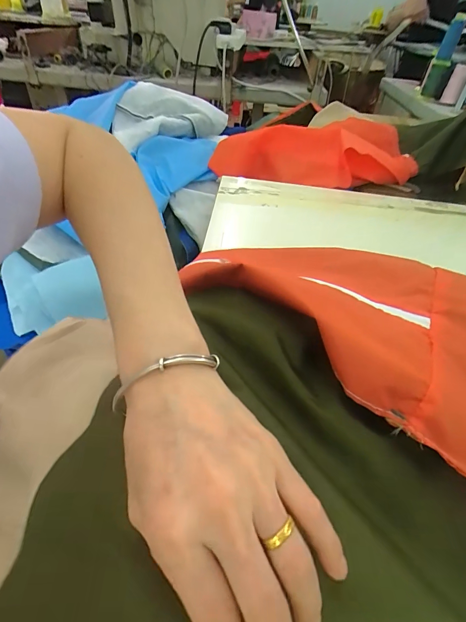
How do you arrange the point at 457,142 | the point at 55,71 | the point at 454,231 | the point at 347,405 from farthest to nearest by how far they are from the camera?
the point at 55,71 > the point at 457,142 > the point at 454,231 > the point at 347,405

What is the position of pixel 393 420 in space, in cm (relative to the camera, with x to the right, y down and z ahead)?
(10.1, 6.9, 20.5)

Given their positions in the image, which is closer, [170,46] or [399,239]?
[399,239]

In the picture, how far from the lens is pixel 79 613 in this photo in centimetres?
16.3

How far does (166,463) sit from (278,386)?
0.362ft

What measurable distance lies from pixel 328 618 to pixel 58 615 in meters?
0.134

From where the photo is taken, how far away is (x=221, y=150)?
620 millimetres

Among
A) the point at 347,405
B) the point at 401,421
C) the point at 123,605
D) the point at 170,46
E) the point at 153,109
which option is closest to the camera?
the point at 123,605

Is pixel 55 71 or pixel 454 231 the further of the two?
pixel 55 71

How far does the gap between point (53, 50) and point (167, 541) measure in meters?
1.383

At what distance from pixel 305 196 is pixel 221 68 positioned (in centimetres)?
78.9

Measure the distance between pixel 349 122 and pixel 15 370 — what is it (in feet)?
2.185

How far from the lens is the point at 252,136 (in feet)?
2.003

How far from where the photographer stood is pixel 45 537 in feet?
0.600

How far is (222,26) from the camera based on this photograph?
37.78 inches

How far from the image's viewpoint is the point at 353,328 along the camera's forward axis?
0.763 ft

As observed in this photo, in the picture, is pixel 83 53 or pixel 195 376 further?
pixel 83 53

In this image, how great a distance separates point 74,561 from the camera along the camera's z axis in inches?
6.96

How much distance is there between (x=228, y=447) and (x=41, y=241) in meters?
0.551

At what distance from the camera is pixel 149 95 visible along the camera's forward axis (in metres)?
0.668

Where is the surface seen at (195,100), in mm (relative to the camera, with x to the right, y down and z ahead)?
(-84, -476, 740)

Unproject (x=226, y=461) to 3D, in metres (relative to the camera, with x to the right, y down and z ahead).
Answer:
(-0.003, 0.069, 0.151)

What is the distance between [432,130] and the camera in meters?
0.623
